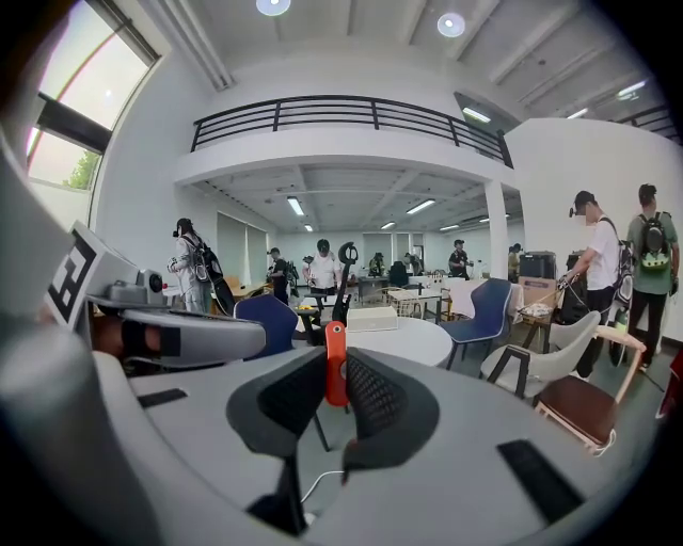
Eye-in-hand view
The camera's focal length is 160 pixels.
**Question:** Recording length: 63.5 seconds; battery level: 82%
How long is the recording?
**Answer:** The recording is 63.5 seconds long.

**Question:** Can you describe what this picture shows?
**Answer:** A fisheye view of a large white-walled room with a balcony, where several people stand among tables and chairs while a gripper holds a red and black object in front.

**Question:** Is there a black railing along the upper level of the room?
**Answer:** Yes, there is.

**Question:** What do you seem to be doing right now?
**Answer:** Holding a red and black tool

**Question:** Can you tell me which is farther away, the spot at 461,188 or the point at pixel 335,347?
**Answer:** the spot at 461,188

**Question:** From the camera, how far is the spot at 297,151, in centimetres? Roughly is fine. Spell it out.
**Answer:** one hundred seventy-seven centimetres

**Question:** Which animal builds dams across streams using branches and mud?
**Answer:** The beaver

